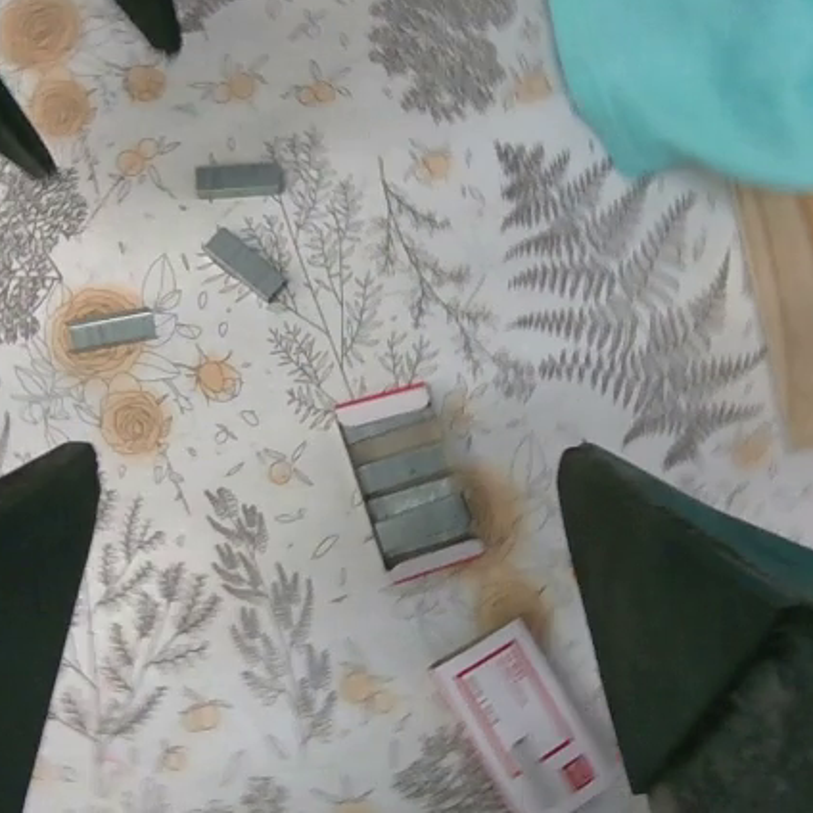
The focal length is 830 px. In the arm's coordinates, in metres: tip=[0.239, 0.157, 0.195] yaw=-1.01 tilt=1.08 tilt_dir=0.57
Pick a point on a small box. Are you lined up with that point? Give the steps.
Small box: at (547, 764)
Where the gripper would land if lowered straight down: (338, 505)
Gap right in the picture ≈ 0.078 m
Gap up in the picture ≈ -0.096 m
Picture right, in the arm's axes = (cos(yaw), sin(yaw)) = (cos(-1.01), sin(-1.01)) = (0.532, -0.847)
Picture up, in the arm's axes = (-sin(yaw), cos(yaw)) = (0.847, 0.532)
Move = gap right × picture right + gap up × picture up = 0.078 × (0.532, -0.847) + (-0.096) × (0.847, 0.532) = (-0.040, -0.117) m
New position = tip + move = (0.239, 0.157) + (-0.040, -0.117) = (0.199, 0.040) m
Length of the move = √((-0.040)² + (-0.117)²) = 0.124 m
Lined up (within 0.02 m)? 0.124 ≥ 0.02, so no
